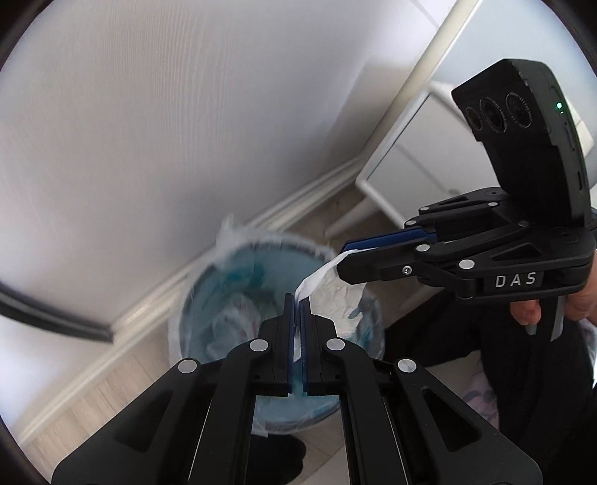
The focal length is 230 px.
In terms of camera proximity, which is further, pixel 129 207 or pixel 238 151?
pixel 238 151

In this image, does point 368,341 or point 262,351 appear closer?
point 262,351

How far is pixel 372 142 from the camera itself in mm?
695

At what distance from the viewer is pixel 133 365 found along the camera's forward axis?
16.09 inches

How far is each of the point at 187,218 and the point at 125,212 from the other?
12.1 cm

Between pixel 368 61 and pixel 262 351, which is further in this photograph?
pixel 368 61

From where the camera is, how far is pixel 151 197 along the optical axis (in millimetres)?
238

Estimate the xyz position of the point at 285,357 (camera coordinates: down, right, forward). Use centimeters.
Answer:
(4.0, -0.4, 7.5)

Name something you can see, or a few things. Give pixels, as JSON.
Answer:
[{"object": "round bin", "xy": [209, 284]}, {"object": "bag", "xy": [317, 280]}]

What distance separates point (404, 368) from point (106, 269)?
370 millimetres

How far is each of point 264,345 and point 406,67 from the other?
650 millimetres

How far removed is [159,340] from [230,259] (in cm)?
38.5

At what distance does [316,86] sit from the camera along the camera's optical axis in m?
0.283

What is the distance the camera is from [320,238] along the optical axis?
2.270 feet

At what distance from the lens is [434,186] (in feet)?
1.096

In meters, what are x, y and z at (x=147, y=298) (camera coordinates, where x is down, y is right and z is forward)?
(0.108, -0.303, 0.381)

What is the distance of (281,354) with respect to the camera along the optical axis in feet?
0.251

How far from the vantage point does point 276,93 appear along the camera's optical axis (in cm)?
24.8
